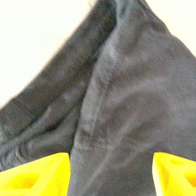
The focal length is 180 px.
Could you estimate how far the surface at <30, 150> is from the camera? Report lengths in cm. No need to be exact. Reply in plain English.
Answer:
The surface at <30, 150> lies at roughly 17 cm from the camera.
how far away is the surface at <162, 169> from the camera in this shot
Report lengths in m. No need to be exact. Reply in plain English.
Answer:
The surface at <162, 169> sits 0.08 m from the camera.
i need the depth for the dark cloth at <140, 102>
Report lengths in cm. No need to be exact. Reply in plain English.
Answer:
Measured from the camera, the dark cloth at <140, 102> is 18 cm away.
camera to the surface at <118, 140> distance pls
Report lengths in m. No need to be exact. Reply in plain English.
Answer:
Along the camera's viewing axis, the surface at <118, 140> is 0.19 m out.
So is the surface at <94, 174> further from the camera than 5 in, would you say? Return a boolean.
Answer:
True
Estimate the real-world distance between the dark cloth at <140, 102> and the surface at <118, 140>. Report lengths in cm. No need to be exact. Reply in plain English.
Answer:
From the dark cloth at <140, 102> to the surface at <118, 140> it is 5 cm.
